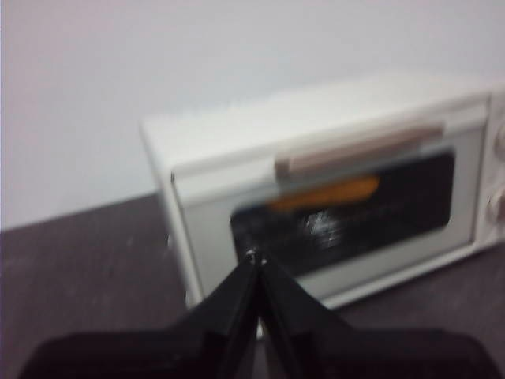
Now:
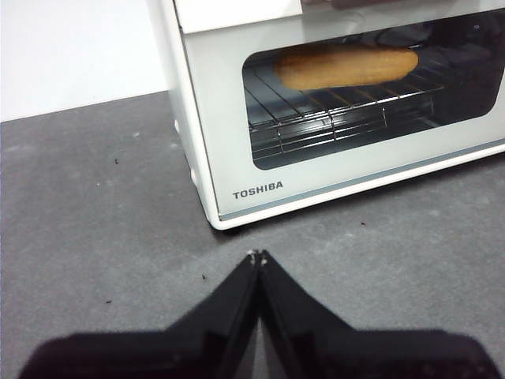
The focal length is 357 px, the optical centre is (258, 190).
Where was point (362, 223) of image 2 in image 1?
hidden
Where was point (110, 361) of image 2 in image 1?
on the gripper
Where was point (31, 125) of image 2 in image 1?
[26, 235]
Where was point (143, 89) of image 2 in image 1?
[134, 190]
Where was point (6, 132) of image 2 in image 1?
[2, 244]
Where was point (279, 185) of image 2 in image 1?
hidden
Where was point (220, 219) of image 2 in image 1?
hidden
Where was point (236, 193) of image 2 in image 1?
hidden
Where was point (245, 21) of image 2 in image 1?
[230, 188]
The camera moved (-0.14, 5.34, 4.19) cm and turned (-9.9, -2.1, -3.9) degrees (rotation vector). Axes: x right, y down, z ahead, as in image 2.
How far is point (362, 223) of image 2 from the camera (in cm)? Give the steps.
Match in image 1: hidden, so can't triangulate
Estimated depth: about 31.8 cm
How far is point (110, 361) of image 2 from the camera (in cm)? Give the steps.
Match in image 1: it moves with the camera, so can't triangulate
Estimated depth: about 5.2 cm
